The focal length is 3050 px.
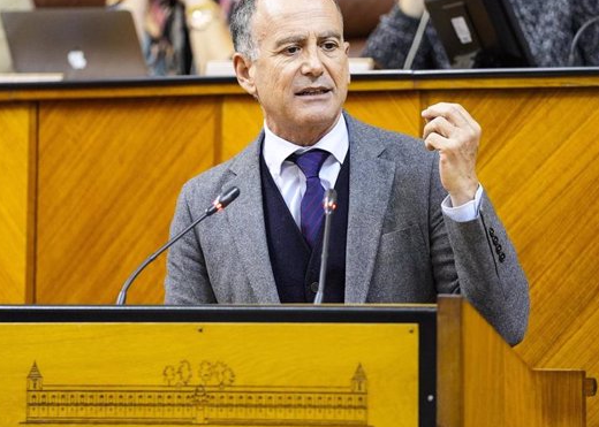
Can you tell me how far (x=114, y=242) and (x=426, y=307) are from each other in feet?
8.93

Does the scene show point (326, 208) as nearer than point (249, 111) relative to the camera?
Yes

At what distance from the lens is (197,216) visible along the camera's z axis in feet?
16.7

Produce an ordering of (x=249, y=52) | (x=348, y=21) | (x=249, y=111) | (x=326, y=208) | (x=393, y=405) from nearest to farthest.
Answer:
(x=393, y=405)
(x=326, y=208)
(x=249, y=52)
(x=249, y=111)
(x=348, y=21)

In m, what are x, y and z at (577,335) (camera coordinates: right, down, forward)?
(0.52, 0.23, 5.72)

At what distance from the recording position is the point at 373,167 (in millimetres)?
4927

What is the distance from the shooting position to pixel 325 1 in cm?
495

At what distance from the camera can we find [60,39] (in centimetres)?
721

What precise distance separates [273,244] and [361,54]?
2.93 m

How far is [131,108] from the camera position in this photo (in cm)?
637

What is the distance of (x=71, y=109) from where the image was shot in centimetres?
640

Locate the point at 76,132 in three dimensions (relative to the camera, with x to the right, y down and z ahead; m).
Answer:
(-0.47, -0.17, 6.38)

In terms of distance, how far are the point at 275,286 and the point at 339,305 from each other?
1159 mm

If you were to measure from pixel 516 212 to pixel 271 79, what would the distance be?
0.94 m

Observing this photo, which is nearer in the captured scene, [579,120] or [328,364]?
[328,364]

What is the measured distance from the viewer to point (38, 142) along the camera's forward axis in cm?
640

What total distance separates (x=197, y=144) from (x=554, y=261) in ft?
2.89

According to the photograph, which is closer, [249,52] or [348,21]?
[249,52]

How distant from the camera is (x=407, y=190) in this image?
4916 mm

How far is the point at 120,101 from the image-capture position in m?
6.37

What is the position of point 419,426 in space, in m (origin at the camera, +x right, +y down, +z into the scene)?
(0.14, 0.25, 3.62)

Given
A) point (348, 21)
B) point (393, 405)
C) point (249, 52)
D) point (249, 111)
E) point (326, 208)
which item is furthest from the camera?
point (348, 21)

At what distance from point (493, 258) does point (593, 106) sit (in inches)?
58.3
